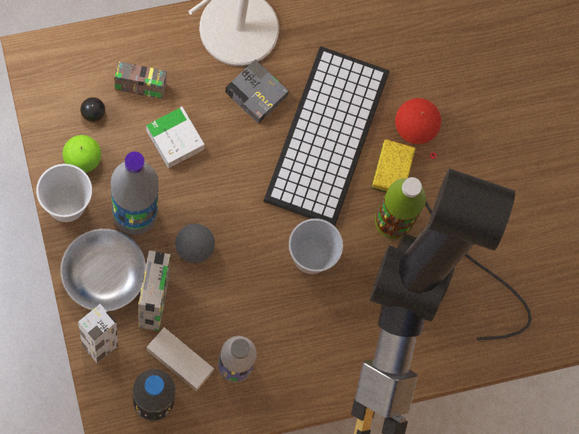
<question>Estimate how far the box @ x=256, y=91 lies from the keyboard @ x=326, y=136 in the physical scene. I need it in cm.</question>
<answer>around 14 cm</answer>
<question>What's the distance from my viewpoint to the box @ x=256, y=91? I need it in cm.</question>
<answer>around 294 cm</answer>
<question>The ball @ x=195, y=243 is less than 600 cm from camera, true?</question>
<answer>yep</answer>
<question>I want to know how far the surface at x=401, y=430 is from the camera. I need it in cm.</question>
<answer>around 250 cm</answer>
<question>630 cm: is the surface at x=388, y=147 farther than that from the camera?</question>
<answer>nope</answer>
